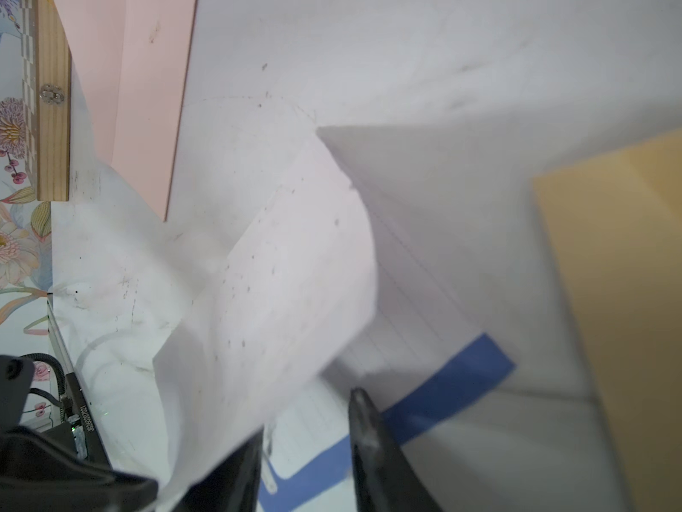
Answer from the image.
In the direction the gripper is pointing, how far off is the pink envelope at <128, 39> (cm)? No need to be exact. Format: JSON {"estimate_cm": 18}
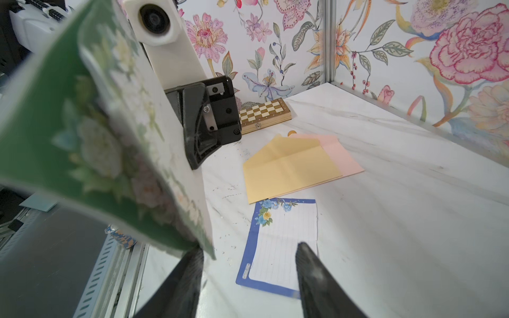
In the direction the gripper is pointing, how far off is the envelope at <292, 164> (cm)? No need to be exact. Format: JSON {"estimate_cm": 34}
